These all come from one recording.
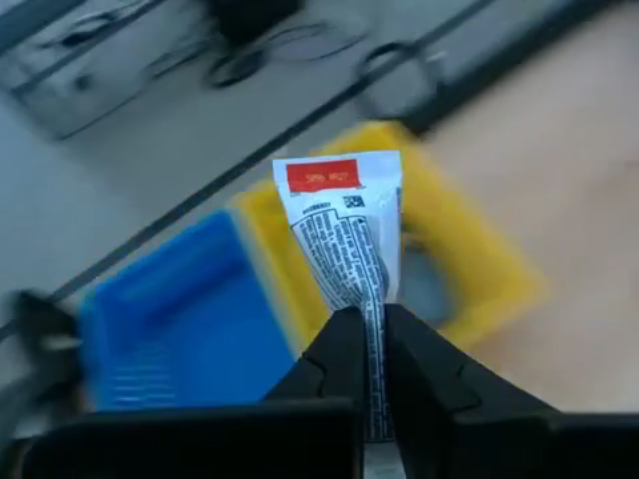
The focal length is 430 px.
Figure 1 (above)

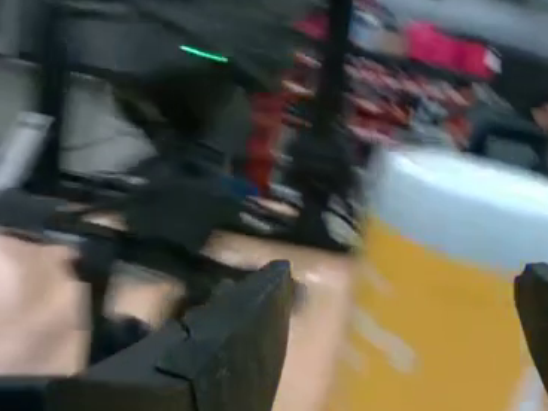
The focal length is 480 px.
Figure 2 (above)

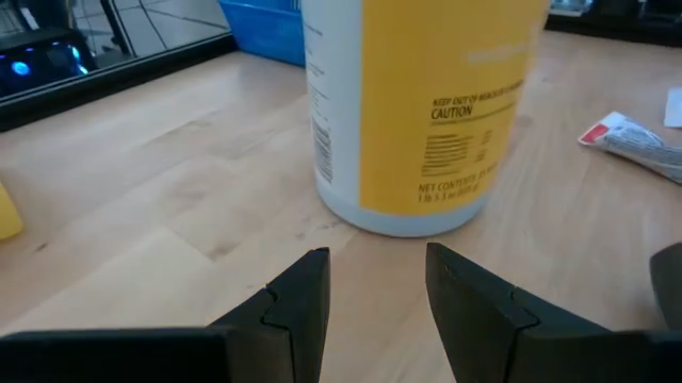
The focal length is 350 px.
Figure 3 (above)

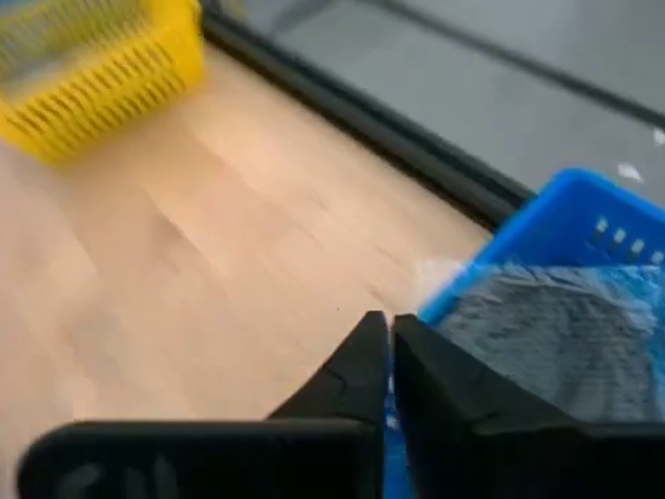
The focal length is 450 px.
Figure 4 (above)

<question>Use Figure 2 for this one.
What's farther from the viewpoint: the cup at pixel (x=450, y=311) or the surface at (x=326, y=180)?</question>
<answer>surface at (x=326, y=180)</answer>
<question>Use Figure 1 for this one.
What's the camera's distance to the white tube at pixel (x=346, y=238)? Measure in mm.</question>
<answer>111</answer>
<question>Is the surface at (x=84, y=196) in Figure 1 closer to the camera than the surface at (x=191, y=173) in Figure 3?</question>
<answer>No.</answer>
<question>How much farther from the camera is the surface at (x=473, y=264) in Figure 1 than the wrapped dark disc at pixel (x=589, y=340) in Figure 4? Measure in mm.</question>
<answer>86</answer>
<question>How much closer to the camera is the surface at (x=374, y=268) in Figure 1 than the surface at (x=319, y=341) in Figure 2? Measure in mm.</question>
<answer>366</answer>
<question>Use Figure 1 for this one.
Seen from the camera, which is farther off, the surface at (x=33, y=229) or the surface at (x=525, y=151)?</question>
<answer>surface at (x=33, y=229)</answer>
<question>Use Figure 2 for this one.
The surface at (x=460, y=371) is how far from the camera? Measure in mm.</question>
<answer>186</answer>
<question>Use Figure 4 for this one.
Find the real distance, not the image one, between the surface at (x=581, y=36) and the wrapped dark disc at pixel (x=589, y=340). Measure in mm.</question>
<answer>1324</answer>
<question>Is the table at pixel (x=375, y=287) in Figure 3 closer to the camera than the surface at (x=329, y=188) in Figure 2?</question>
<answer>Yes.</answer>
